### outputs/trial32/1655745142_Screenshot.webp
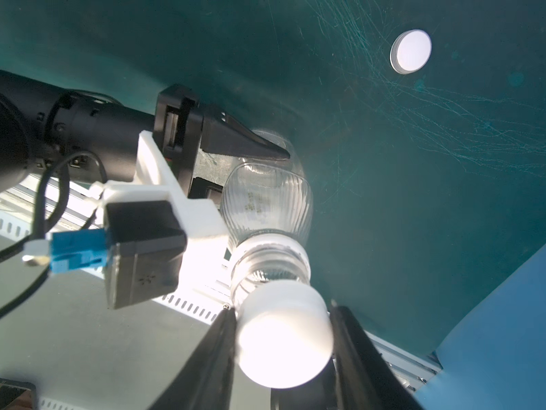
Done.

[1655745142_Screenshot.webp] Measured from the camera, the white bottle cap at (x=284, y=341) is 88 mm away.
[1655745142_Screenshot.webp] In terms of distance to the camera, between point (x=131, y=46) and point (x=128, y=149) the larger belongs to point (x=131, y=46).
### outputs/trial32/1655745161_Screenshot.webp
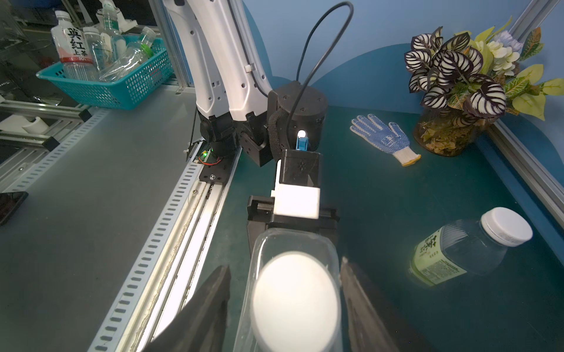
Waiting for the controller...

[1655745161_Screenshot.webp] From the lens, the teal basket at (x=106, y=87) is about 593 mm away.
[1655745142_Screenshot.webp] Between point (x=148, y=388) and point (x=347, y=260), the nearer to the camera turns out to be point (x=347, y=260).
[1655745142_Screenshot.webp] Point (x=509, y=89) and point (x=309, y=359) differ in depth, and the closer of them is point (x=309, y=359).
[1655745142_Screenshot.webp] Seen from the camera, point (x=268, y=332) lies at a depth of 87 mm.
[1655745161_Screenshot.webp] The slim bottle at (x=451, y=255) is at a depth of 286 mm.
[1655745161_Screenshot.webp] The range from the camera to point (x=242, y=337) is 102 mm.
